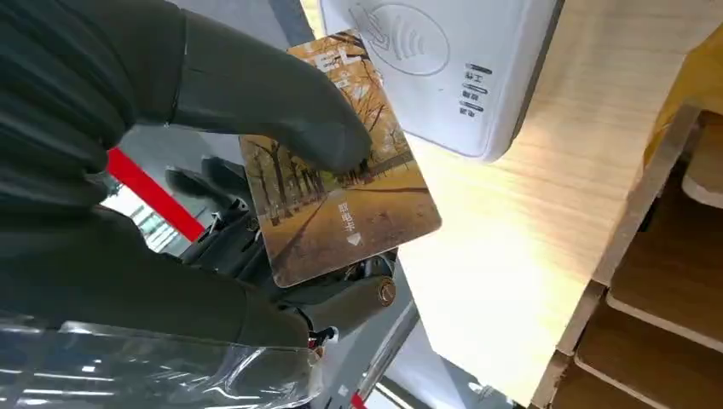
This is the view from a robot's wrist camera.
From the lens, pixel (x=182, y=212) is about 0.910 m away.
